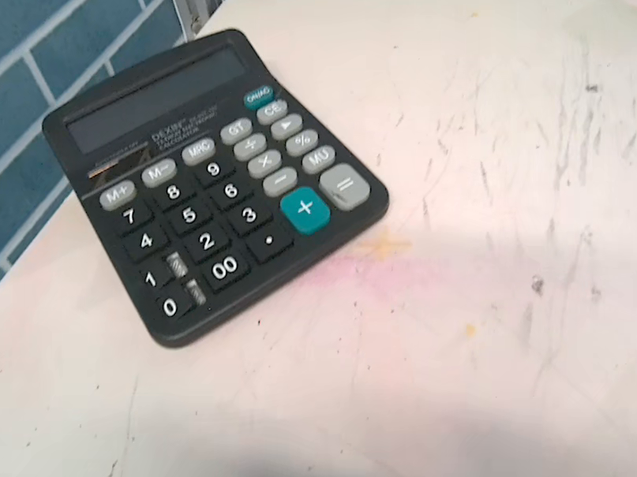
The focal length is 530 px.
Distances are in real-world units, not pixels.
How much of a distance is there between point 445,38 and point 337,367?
0.232 m

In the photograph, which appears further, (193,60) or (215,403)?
(193,60)

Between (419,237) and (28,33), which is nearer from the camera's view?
(419,237)

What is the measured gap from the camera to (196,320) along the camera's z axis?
213 millimetres

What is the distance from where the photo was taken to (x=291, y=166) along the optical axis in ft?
0.842

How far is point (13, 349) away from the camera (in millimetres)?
229

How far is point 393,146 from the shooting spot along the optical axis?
28.1 centimetres

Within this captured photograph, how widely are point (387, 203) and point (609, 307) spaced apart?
9.7 centimetres

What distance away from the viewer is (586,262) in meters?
0.214

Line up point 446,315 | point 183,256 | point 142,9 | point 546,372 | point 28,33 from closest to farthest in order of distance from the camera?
point 546,372 < point 446,315 < point 183,256 < point 28,33 < point 142,9

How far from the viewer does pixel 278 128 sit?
0.269 meters

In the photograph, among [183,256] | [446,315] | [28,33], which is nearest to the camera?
[446,315]

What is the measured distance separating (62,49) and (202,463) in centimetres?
30.2

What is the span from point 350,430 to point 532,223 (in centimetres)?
11.7

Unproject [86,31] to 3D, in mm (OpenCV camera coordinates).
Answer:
(-170, -141, 390)

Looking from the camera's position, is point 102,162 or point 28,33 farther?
point 28,33

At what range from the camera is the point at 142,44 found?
449mm

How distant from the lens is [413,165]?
0.881ft

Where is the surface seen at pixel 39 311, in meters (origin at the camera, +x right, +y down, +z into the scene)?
(-0.126, 0.031, 0.240)

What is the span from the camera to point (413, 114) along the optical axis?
0.296 metres

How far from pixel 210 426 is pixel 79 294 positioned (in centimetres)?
9.6

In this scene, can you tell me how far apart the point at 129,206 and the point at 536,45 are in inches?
9.90

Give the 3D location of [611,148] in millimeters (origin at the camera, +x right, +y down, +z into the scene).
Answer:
(142, -40, 256)
